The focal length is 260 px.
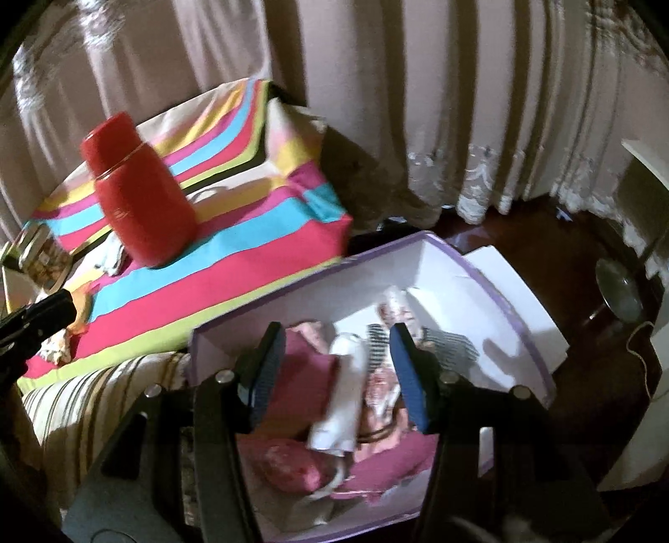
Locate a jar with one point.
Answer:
(42, 259)

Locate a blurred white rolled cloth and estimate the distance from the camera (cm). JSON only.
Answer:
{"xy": [343, 401], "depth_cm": 22.0}

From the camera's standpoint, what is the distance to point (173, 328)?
0.256m

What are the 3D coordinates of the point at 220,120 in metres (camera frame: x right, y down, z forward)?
(-0.316, -0.377, 0.565)

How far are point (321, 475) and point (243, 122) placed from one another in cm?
66.3

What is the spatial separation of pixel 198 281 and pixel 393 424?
285 mm

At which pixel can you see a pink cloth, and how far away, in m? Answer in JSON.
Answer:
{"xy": [301, 384], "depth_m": 0.227}

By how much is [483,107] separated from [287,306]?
0.845m

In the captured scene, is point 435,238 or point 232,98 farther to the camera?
point 232,98

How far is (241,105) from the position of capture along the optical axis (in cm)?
53.1

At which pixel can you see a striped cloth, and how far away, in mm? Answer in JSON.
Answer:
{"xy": [452, 346], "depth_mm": 267}

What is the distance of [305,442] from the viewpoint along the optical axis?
20.5 centimetres

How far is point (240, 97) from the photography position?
54.0 centimetres

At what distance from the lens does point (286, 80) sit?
1.821 feet

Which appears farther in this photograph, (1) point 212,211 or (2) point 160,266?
(1) point 212,211

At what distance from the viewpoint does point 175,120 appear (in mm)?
525

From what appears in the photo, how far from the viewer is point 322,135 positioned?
1.430ft

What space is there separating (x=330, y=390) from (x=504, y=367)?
194 millimetres

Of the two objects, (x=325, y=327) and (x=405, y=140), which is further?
(x=405, y=140)

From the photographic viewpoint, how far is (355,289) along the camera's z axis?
0.318 metres

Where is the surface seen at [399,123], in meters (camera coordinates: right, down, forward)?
(0.186, -0.415, 0.689)
